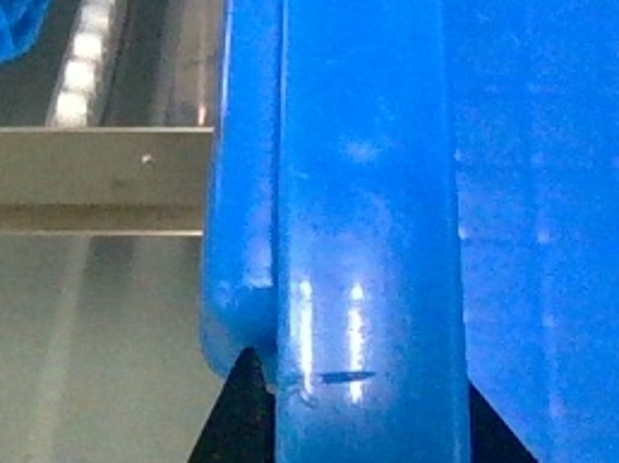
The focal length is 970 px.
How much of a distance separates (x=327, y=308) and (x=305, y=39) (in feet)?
0.080

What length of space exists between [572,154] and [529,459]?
19.8cm

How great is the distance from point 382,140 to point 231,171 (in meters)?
0.020

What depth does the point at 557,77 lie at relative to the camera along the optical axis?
0.271 m

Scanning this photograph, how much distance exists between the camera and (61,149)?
0.609 meters

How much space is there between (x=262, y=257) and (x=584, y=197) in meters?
0.188

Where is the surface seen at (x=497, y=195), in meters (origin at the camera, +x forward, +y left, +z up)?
(0.259, -0.049, 0.010)

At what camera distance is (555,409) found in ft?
0.776

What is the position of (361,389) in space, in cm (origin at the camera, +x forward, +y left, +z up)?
(7.6, -0.4, -1.2)

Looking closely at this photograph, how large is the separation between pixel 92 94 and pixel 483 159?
473 mm

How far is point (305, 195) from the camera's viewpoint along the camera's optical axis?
82 millimetres

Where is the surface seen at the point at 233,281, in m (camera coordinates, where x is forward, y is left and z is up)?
(0.087, 0.007, -0.004)

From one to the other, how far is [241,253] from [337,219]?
0.011 meters

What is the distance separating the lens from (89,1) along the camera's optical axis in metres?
0.762

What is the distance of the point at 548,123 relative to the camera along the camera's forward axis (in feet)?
0.873

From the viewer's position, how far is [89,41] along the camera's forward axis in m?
0.719

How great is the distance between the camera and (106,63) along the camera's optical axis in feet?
2.362

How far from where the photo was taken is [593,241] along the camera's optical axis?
0.834 feet
